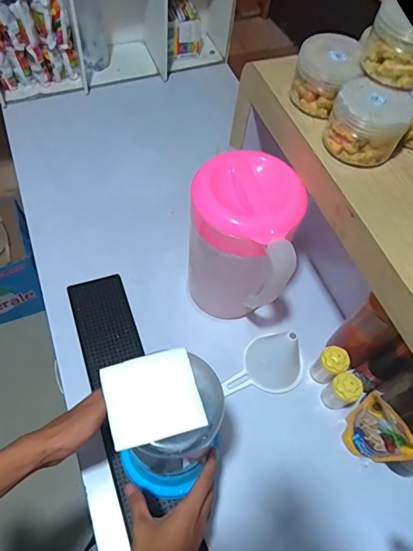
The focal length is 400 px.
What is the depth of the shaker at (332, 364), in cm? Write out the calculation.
Edges: (310, 376), (347, 352)
Actual size ~ 7.1 cm
Size in pixels = sqrt((347 - 310)**2 + (376 - 352)**2) = 44 px
Depth = focal length * actual size / size in pixels = 400 * 7.1 / 44 = 64.5 cm
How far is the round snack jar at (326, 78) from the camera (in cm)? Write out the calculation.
Edges: (325, 33), (325, 119)
Actual size ~ 11.2 cm
Size in pixels = 119 - 33 = 86 px
Depth = focal length * actual size / size in pixels = 400 * 11.2 / 86 = 52.1 cm
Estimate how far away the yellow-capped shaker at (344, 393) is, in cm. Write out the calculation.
Edges: (326, 408), (358, 376)
Actual size ~ 6.9 cm
Size in pixels = sqrt((358 - 326)**2 + (408 - 376)**2) = 45 px
Depth = focal length * actual size / size in pixels = 400 * 6.9 / 45 = 61.3 cm
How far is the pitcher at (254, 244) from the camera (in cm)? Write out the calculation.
Edges: (244, 150), (244, 317)
Actual size ~ 25.7 cm
Size in pixels = 317 - 150 = 167 px
Depth = focal length * actual size / size in pixels = 400 * 25.7 / 167 = 61.6 cm
